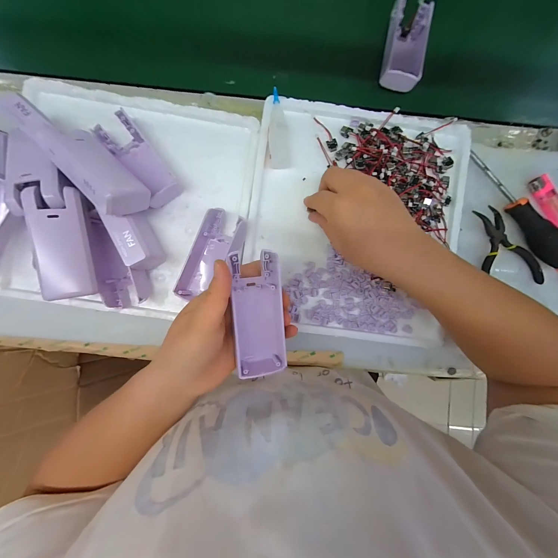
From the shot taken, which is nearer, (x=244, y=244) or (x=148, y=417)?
(x=148, y=417)

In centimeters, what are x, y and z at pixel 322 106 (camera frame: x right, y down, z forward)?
(5.2, -20.7, 28.2)

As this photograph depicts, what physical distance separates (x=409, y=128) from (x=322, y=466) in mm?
361

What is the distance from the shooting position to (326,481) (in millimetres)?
159

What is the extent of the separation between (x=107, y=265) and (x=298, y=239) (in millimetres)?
227

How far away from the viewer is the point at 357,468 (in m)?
0.162

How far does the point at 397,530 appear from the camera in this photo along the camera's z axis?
5.52 inches

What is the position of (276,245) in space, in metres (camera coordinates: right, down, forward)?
(-0.003, -0.042, 0.288)

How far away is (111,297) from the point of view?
0.877 feet

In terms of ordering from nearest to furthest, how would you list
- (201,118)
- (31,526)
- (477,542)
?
(477,542) < (31,526) < (201,118)

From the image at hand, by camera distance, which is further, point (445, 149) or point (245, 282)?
point (445, 149)

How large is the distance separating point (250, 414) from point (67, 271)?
218 mm

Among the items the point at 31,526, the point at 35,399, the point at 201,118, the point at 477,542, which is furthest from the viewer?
the point at 35,399

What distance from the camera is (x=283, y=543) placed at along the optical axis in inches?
5.58

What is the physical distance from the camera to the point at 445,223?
285 millimetres

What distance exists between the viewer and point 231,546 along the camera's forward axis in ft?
0.460

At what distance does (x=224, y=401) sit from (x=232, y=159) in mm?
266

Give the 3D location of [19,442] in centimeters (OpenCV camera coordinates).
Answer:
(-37.7, 23.7, 34.0)

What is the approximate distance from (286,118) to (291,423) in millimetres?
319

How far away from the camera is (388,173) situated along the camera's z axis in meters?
0.269

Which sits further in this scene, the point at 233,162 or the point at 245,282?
the point at 233,162

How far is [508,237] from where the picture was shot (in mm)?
300

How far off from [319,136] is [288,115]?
1.70 inches
